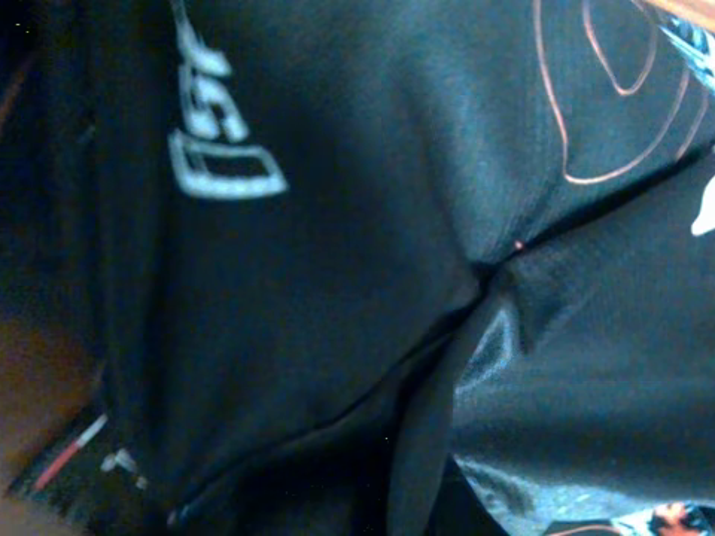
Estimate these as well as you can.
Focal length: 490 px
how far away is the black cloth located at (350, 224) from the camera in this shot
Roughly 9 cm.
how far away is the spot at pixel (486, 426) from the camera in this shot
Roughly 12 cm.
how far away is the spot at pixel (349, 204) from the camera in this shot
Roughly 9 cm.
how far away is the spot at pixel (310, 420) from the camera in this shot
Roughly 9 cm.
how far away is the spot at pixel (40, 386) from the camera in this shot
Roughly 7 cm.
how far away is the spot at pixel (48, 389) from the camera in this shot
Roughly 7 cm.
